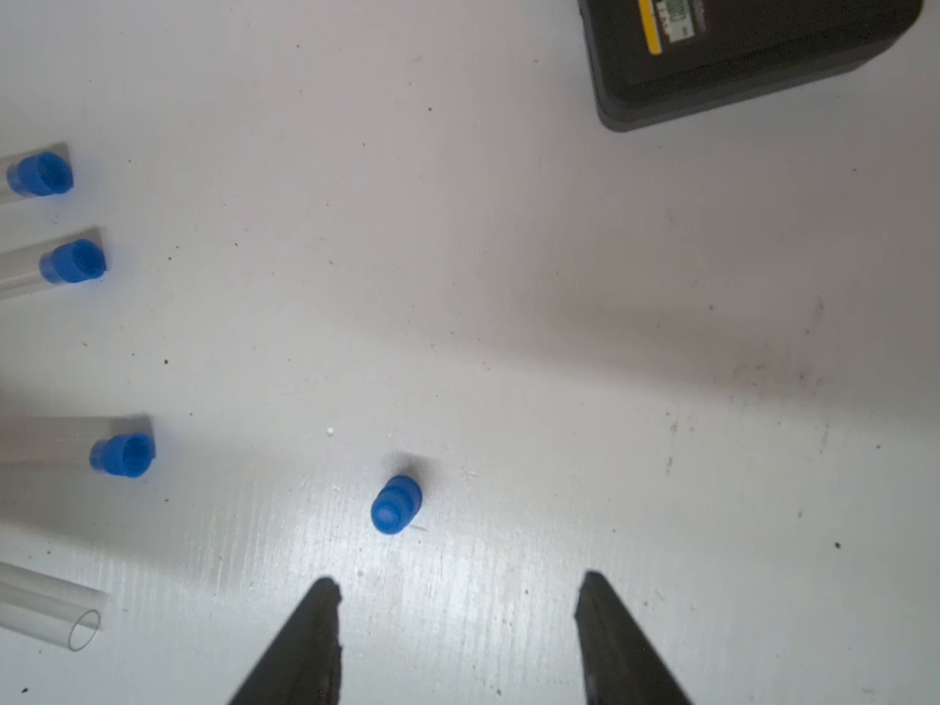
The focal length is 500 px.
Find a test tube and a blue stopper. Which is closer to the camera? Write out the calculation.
Test tube: at (27, 175), depth ≈ 20.9 cm
Blue stopper: at (398, 501), depth ≈ 18.1 cm
Compare the depths: 18.1 < 20.9
Closer: blue stopper
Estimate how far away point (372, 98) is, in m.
0.20
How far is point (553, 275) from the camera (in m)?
0.19
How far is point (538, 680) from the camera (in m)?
0.19
